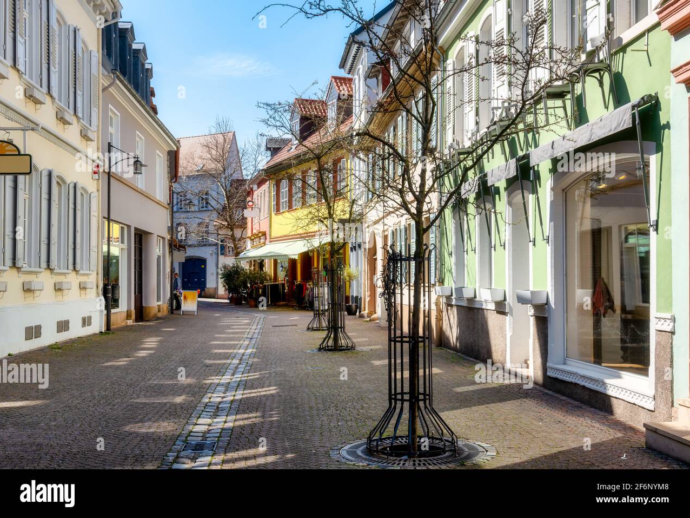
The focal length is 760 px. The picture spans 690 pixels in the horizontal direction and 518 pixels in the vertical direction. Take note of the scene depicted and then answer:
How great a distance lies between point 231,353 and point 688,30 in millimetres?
10616

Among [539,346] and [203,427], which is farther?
[539,346]

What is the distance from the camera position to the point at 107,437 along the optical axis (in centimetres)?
690

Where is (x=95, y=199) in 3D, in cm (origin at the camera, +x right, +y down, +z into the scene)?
(-640, -153, 1942)

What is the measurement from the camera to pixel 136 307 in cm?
2562

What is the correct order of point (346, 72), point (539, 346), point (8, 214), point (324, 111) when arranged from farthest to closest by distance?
point (346, 72) > point (324, 111) > point (8, 214) > point (539, 346)

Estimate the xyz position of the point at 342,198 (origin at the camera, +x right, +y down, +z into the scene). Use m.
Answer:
(-0.08, -2.01, 25.36)

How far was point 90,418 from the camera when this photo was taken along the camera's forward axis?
311 inches

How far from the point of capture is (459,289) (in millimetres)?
14759

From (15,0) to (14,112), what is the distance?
198cm

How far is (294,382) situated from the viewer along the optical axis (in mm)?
10890

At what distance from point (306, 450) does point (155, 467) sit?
4.28 feet

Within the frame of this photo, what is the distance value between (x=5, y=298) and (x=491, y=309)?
8.48 meters

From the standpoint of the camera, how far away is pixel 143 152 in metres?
26.2

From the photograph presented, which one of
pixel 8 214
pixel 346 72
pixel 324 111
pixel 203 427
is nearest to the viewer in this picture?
pixel 203 427

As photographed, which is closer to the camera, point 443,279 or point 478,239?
point 478,239

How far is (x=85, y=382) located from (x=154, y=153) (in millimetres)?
19194

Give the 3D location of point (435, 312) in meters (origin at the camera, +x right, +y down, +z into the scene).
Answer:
(2.03, 1.20, 16.92)

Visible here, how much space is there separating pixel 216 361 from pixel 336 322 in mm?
2951

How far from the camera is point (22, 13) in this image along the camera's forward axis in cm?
1411

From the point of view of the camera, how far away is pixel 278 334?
20108mm

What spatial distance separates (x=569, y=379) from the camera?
9244mm

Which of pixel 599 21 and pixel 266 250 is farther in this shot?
pixel 266 250
